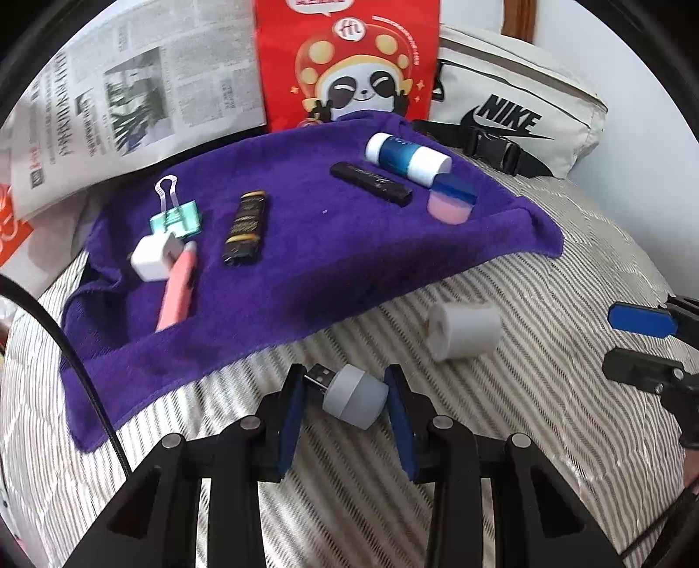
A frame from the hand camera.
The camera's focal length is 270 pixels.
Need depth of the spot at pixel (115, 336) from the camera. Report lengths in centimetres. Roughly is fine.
Approximately 12 cm.

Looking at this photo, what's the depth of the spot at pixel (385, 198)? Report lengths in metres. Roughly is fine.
0.20 m from the camera.

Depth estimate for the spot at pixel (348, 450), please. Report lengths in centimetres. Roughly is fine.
11 cm, roughly.

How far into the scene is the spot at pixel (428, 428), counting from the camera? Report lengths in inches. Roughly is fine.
3 in, roughly.

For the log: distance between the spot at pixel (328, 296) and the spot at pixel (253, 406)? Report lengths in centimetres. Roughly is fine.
About 6 cm.

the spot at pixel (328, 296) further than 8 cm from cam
Yes

